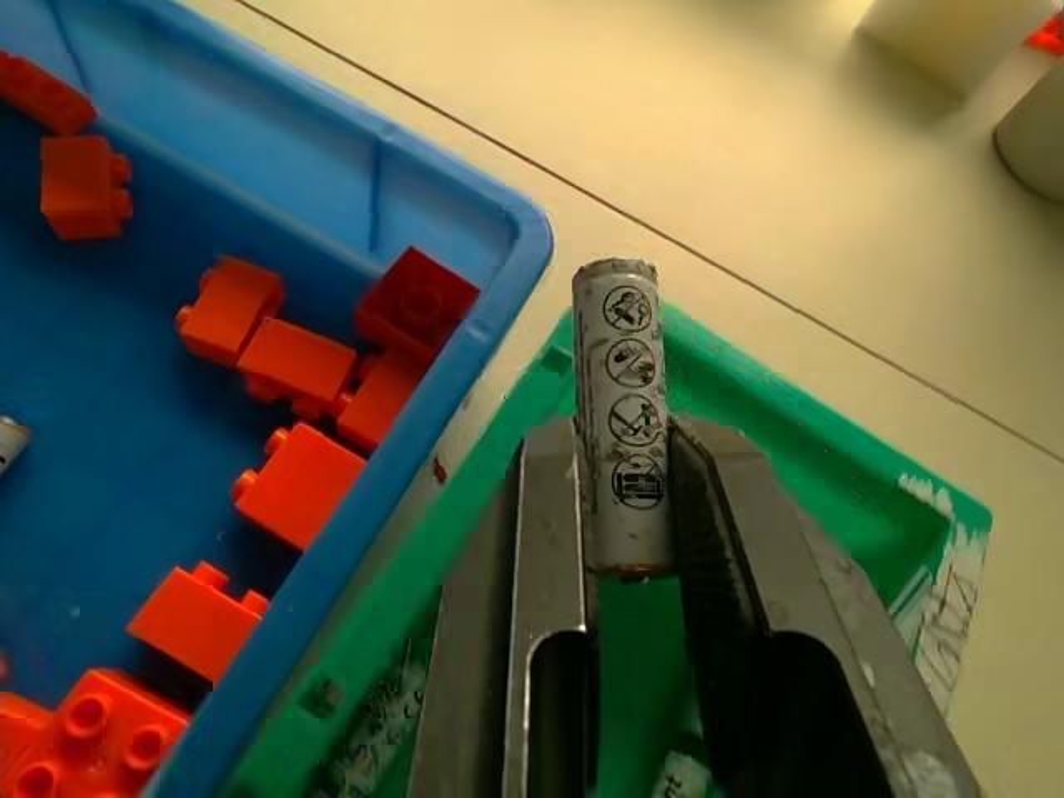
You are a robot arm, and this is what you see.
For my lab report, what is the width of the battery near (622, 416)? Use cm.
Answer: 1.3 cm
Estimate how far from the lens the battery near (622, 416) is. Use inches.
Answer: 3.7 in
